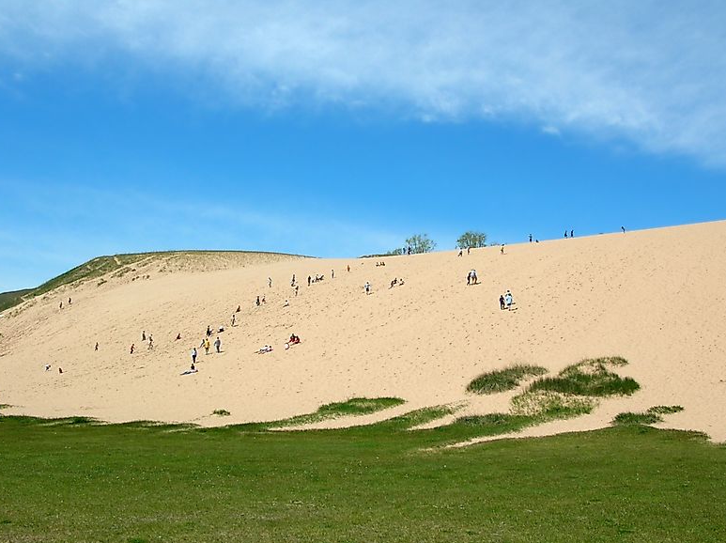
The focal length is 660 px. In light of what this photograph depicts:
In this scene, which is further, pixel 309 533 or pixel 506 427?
pixel 506 427

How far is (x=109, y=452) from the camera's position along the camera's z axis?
27535 mm

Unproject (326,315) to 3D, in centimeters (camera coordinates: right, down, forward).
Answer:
(-391, 468, 6996)

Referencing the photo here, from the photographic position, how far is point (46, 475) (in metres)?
21.4

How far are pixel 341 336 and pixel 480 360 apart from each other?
16.2 metres

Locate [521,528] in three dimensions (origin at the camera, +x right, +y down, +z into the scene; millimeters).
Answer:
(3473, 5627, 14335)

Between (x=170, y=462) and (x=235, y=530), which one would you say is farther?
(x=170, y=462)

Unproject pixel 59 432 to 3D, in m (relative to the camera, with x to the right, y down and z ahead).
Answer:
(-16.90, 8.99, 36.27)

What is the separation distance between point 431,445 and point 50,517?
18.0m

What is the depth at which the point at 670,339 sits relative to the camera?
47.6 metres

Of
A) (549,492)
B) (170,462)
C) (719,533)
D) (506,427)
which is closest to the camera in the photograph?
(719,533)

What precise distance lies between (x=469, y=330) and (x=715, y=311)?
19.1 meters

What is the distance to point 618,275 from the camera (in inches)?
2518

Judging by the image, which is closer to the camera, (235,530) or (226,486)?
(235,530)

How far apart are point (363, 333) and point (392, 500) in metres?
43.7

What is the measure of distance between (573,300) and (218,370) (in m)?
32.4

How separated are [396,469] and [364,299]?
50.1 m

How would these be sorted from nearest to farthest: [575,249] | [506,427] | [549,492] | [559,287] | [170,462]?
[549,492], [170,462], [506,427], [559,287], [575,249]

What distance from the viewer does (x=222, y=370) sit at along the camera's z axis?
188 feet

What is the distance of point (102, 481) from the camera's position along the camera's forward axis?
2061cm

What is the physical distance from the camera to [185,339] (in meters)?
72.7

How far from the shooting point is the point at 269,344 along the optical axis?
6393cm

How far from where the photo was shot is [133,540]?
13367 mm
